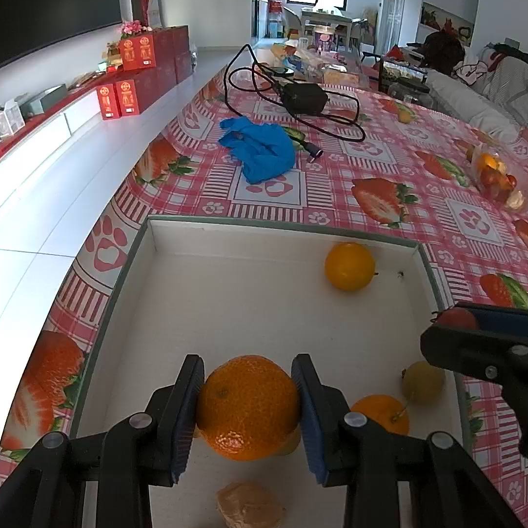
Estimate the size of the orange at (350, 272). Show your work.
Physical size ≈ 3.5 cm
Opposite edges: (350, 241), (350, 292)
Size in pixels = 292 - 241 = 51 px
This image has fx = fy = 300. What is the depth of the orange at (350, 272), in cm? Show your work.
Distance from the camera = focal length × physical size / size in pixels = 300 × 3.5 / 51 = 20.6 cm
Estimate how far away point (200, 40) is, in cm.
327.5
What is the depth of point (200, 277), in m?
0.216
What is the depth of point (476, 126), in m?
1.073
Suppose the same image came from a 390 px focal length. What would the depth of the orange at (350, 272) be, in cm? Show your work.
Distance from the camera = focal length × physical size / size in pixels = 390 × 3.5 / 51 = 26.8 cm
